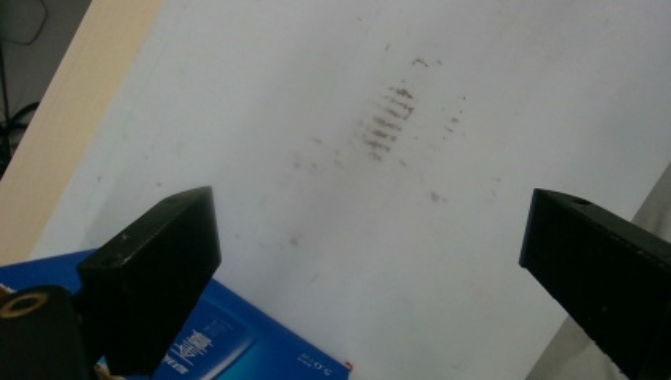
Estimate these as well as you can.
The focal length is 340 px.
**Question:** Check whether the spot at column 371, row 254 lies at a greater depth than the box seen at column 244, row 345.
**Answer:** Yes.

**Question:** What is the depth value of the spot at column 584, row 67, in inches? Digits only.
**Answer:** 12.2

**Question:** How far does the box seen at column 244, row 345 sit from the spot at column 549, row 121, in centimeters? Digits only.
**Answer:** 33.4

